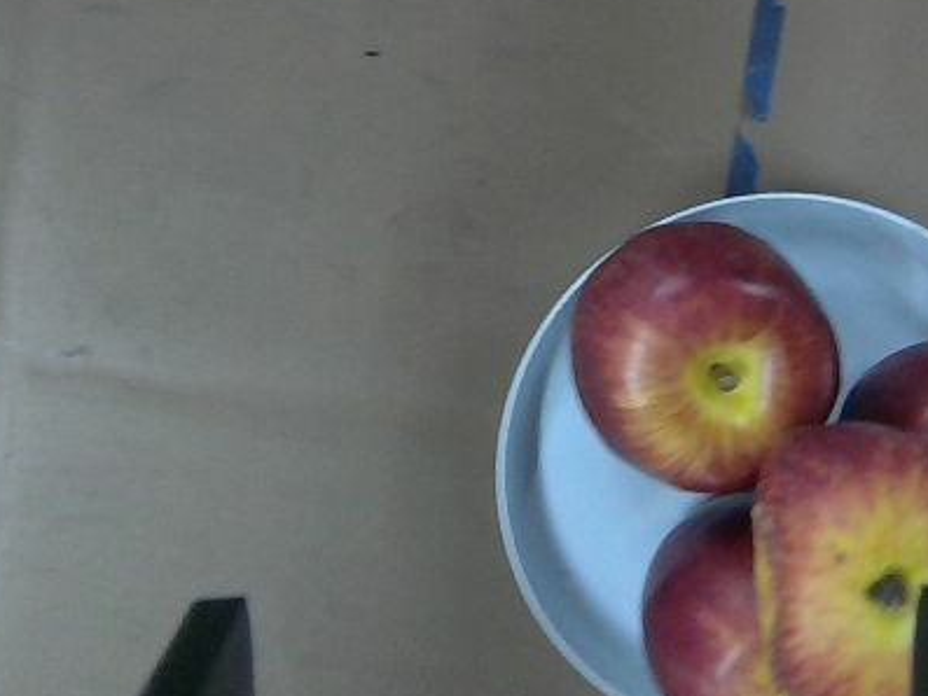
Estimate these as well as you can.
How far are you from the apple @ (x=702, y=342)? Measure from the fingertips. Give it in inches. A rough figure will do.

6

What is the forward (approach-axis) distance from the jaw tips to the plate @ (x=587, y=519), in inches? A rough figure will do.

8

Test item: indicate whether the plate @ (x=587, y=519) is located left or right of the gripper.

right

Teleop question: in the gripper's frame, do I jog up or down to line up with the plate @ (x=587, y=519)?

down

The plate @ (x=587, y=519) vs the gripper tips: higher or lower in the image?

higher

